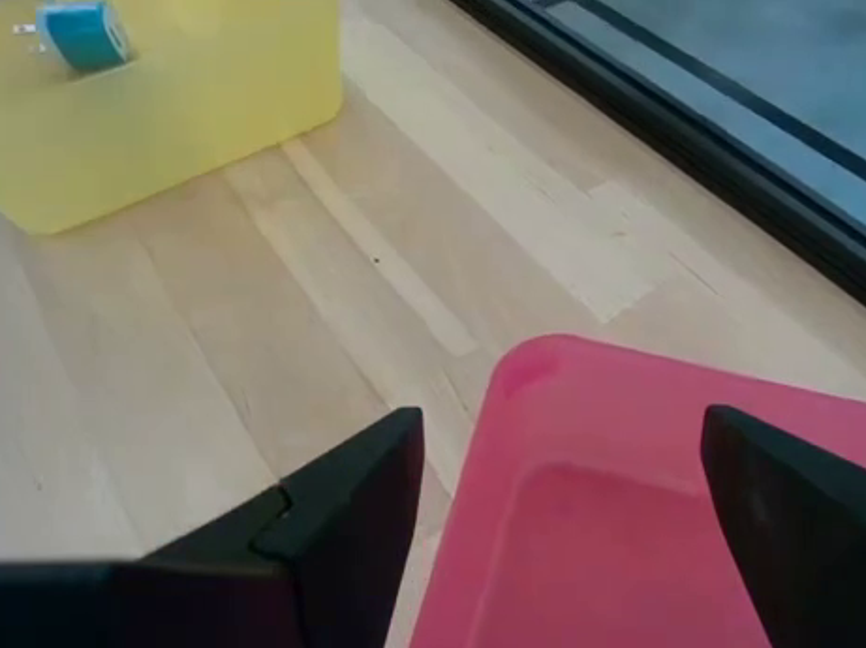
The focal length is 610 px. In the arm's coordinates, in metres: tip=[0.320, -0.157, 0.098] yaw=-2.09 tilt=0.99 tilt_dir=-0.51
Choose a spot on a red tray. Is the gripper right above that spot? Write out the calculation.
Red tray: at (669, 540)
Where the gripper would land: (547, 588)
Gap right in the image ≈ 0.043 m
Gap up in the image ≈ 0.015 m
Image right, in the arm's axes = (cos(yaw), sin(yaw)) = (cos(-2.09), sin(-2.09)) = (-0.496, -0.868)
Image up, in the arm's axes = (-sin(yaw), cos(yaw)) = (0.868, -0.496)
Move = gap right × image right + gap up × image up = 0.043 × (-0.496, -0.868) + 0.015 × (0.868, -0.496) = (-0.008, -0.045) m
New position = tip + move = (0.320, -0.157) + (-0.008, -0.045) = (0.312, -0.202) m
Distance to move = √((-0.008)² + (-0.045)²) = 0.046 m
Lined up (within 0.02 m)? 0.046 ≥ 0.02, so no
